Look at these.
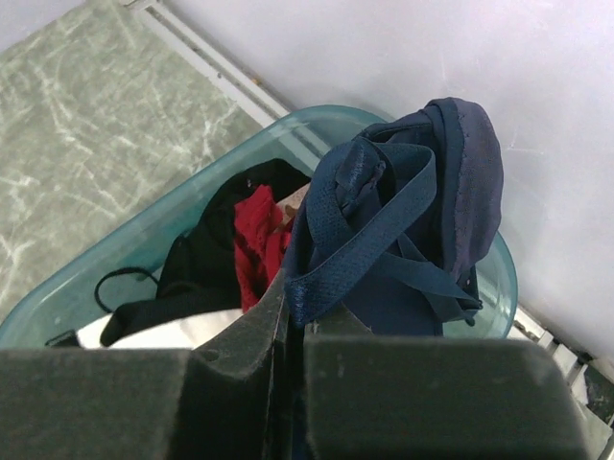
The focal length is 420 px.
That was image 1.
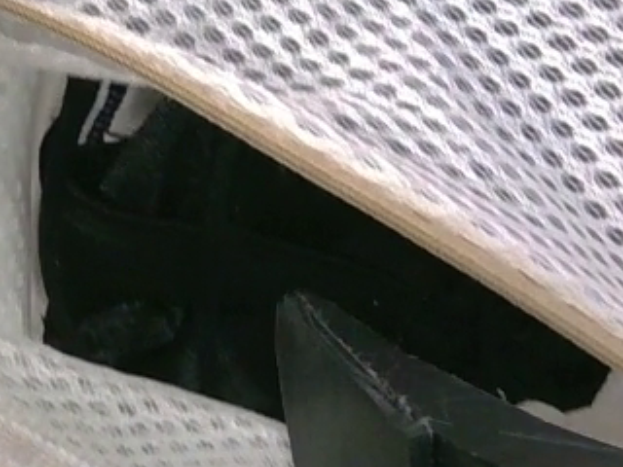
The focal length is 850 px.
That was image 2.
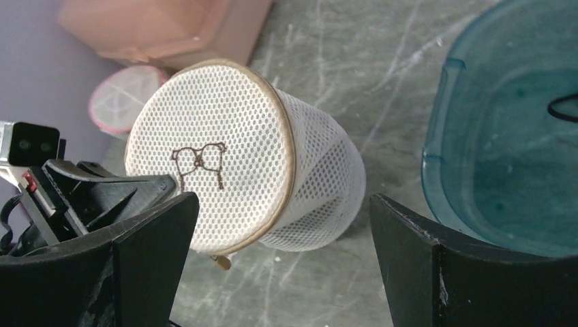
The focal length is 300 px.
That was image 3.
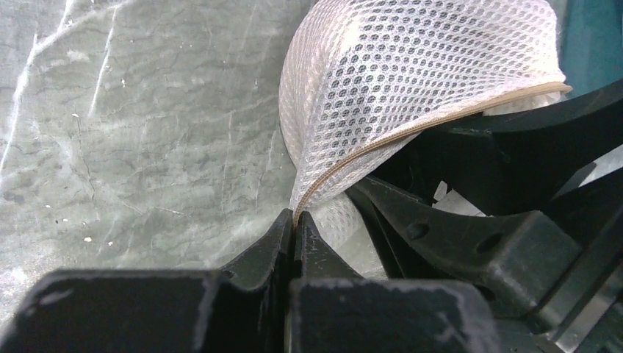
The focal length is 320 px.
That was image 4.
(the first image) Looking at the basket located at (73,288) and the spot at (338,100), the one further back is the spot at (338,100).
